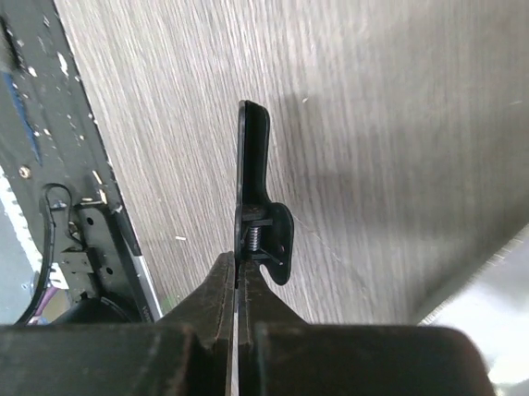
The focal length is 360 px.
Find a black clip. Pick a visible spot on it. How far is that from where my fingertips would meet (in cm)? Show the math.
Where the fingertips would meet: pixel (236, 264), depth ≈ 14.9 cm
Black clip: pixel (264, 222), depth ≈ 14.3 cm
Forward = object depth − fingertip depth = 14.3 − 14.9 = -0.6 cm
Right of the fingertips ≈ 1.1 cm
Down from the fingertips ≈ -1.8 cm
Distance = √(forward² + right² + down²) = √((-0.6)² + 1.1² + (-1.8)²) = 2.2 cm
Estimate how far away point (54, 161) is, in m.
0.255
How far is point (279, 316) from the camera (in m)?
0.086
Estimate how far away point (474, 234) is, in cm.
16.6
